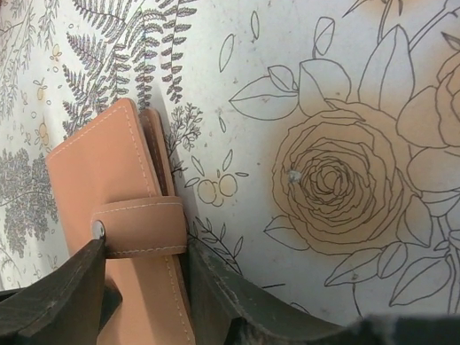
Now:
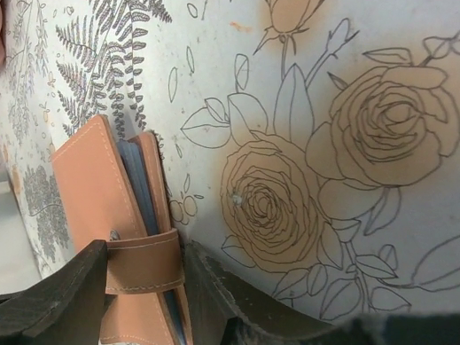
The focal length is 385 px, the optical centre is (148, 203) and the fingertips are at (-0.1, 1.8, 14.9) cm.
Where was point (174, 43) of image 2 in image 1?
[235, 8]
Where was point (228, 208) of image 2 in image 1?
[280, 186]
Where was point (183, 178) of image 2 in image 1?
[224, 155]
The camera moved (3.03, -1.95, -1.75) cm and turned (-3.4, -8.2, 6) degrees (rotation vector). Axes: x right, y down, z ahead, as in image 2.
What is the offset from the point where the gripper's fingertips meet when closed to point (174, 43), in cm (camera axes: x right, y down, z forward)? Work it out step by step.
Match in image 1: (235, 8)
Lens distortion: small
Without the rotation = (235, 8) rotated by (3.4, 8.2, -6) degrees = (275, -42)
Parallax in x = 275 − 174 = 101 px
Pixels from centre = 275 − 148 = 127 px
Depth = (focal length × move right − pixels from centre × move ahead) ÷ parallax = (385 × 3.03 − 127 × (-1.75)) ÷ 101 = (1166.55 − (-222.25)) ÷ 101 = 1388.8 ÷ 101 = 13.8 cm
Right of the camera = (x − centre x) × depth ÷ focal length = (174 − 148) × 13.8 ÷ 385 = 0.9 cm
Down from the camera = (y − centre y) × depth ÷ focal length = (43 − 203) × 13.8 ÷ 385 = -5.7 cm
From the fingertips = (right, down, depth) − fingertips = (0.9, -5.7, 13.8) − (-0.1, 1.8, 14.9) = (1.0, -7.5, -1.1) cm
Between the fingers? no
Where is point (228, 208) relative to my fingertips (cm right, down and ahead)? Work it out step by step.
Match in image 1: (280, 186)
Lens distortion: small
Without the rotation = (280, 186) rotated by (3.4, 8.2, -6) degrees = (342, 144)
Parallax in x = 342 − 228 = 114 px
Pixels from centre = 342 − 148 = 194 px
Depth = (focal length × move right − pixels from centre × move ahead) ÷ parallax = (385 × 3.03 − 194 × (-1.75)) ÷ 114 = (1166.55 − (-339.5)) ÷ 114 = 1506.05 ÷ 114 = 13.2 cm
Right of the camera = (x − centre x) × depth ÷ focal length = (228 − 148) × 13.2 ÷ 385 = 2.7 cm
Down from the camera = (y − centre y) × depth ÷ focal length = (208 − 203) × 13.2 ÷ 385 = 0.2 cm
From the fingertips = (right, down, depth) − fingertips = (2.7, 0.2, 13.2) − (-0.1, 1.8, 14.9) = (2.8, -1.6, -1.7) cm
Between the fingers? no
